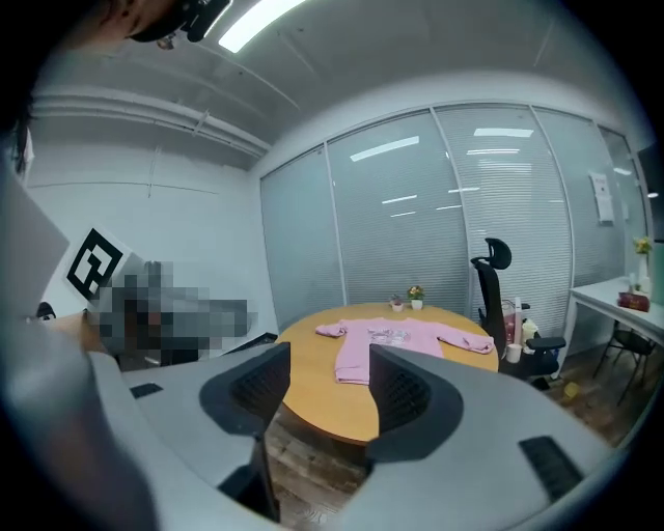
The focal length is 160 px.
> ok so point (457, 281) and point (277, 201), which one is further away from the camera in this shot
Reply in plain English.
That's point (277, 201).
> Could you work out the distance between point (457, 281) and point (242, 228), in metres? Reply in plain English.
Roughly 2.48 m in a straight line.
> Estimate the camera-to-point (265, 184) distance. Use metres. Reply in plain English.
It's about 1.93 m away.
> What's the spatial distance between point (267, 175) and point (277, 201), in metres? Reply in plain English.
They're about 0.49 m apart.
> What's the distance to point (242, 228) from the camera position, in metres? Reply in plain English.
It's about 1.97 m away.
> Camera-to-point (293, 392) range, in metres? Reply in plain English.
Maybe 0.38 m.
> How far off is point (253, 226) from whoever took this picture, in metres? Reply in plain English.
Its depth is about 2.09 m.
